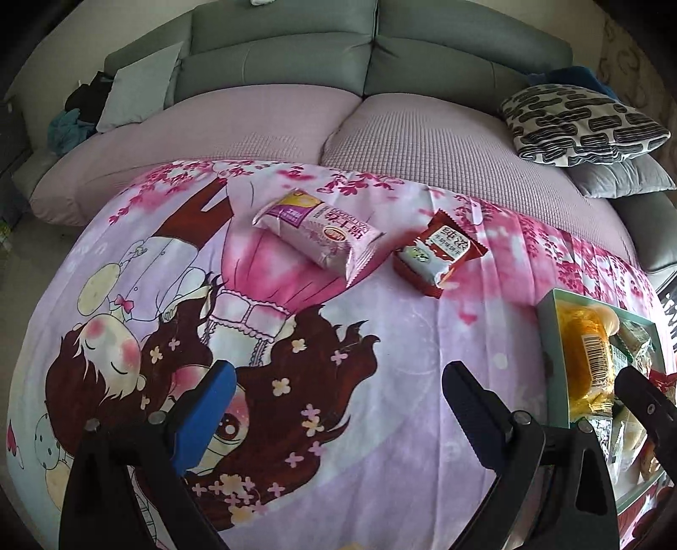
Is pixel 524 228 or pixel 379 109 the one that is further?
pixel 379 109

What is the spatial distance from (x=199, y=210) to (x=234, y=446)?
23.2 centimetres

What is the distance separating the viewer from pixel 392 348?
178mm

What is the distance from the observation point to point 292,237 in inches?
8.20

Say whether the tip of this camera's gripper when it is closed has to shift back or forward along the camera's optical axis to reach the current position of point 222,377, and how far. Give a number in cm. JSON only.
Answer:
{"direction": "back", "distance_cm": 3.5}

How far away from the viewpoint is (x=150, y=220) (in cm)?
23.8

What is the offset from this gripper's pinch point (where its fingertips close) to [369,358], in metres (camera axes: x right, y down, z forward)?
(0.022, 0.011, 0.043)

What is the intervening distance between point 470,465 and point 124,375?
0.887 feet

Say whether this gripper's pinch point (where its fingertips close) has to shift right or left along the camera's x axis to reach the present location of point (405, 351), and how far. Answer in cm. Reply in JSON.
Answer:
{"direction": "right", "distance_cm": 4.9}

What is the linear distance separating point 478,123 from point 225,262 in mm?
608

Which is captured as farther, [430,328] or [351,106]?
[351,106]

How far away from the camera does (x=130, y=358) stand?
15.9cm

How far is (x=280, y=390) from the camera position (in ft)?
0.524

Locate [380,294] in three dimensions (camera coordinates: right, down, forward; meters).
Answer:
(0.033, 0.003, 0.203)

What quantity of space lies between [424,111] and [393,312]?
53.0 centimetres

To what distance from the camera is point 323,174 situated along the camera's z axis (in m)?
0.294

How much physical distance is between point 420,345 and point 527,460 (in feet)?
0.441

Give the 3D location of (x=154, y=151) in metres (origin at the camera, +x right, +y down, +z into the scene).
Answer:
(-0.395, -0.302, 0.397)

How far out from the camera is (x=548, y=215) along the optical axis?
295mm

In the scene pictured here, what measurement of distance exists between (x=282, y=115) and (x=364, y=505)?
610 millimetres

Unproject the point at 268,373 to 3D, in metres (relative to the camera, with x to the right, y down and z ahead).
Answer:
(-0.047, 0.055, 0.166)

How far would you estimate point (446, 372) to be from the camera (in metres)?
0.105

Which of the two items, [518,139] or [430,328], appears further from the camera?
[518,139]

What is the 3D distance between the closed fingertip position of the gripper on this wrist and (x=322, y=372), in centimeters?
4.3

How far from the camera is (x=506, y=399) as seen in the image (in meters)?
0.153

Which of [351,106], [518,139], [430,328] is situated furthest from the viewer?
[351,106]

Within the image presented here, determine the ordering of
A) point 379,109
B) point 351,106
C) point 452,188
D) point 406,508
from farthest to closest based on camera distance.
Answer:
point 351,106 → point 379,109 → point 452,188 → point 406,508
